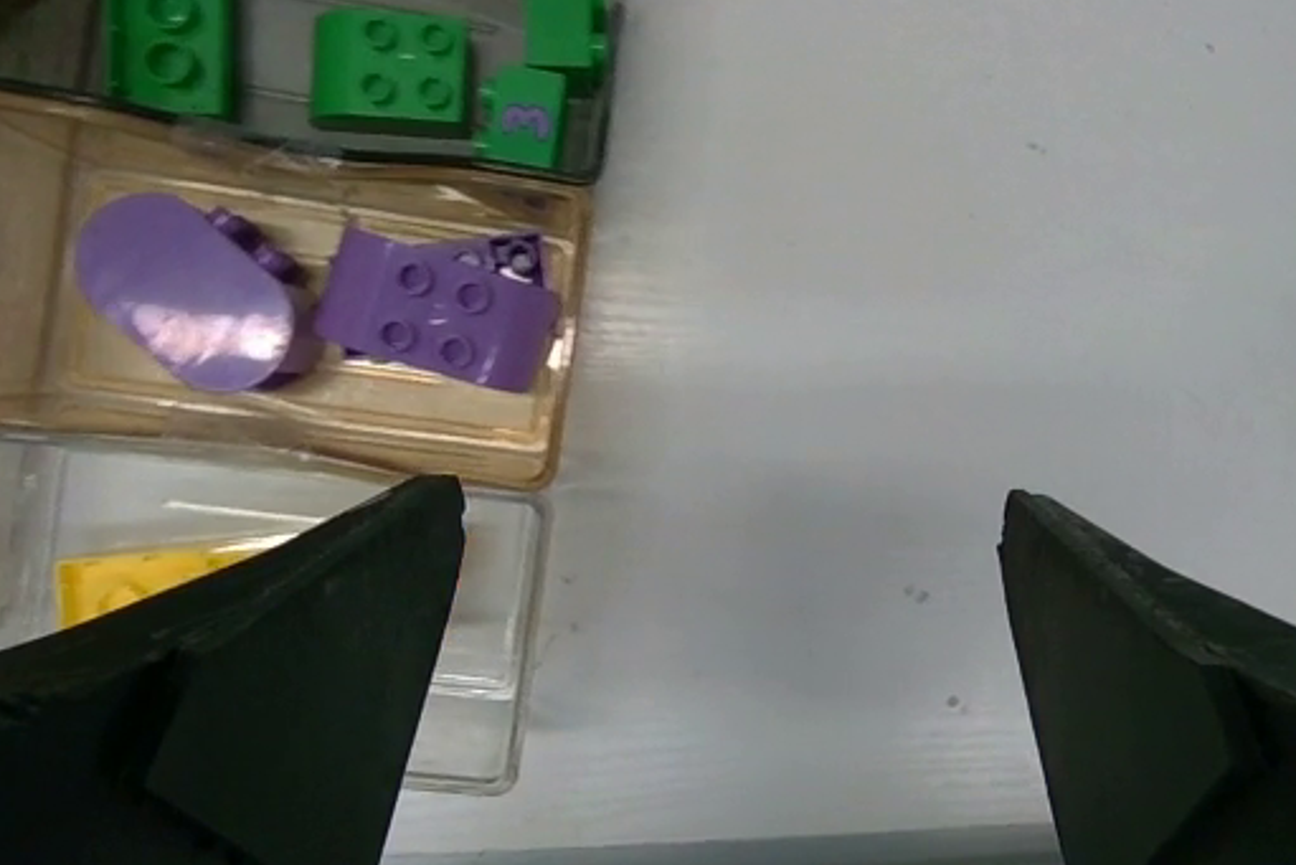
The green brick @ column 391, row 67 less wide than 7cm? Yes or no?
Yes.
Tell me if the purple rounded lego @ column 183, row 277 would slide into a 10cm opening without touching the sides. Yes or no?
Yes.
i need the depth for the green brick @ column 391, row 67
29.3cm.
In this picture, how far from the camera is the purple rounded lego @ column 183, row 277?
27.1cm.
